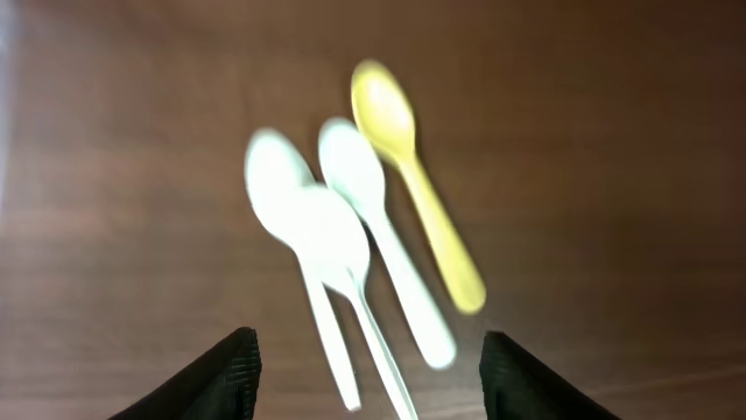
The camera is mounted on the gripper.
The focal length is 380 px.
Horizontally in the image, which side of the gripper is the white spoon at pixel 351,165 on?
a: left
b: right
a
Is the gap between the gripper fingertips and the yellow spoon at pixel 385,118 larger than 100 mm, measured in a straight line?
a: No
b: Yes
b
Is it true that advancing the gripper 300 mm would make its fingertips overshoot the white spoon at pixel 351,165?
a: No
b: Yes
b
